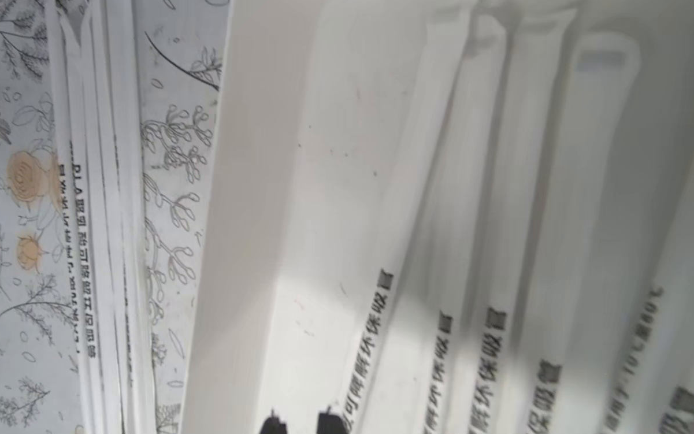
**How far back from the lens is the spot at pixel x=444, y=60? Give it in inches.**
4.9

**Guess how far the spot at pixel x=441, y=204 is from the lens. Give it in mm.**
130

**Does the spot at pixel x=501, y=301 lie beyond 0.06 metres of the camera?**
yes

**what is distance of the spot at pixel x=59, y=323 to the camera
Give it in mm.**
196

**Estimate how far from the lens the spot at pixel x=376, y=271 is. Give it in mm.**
139

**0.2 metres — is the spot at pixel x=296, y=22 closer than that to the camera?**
yes

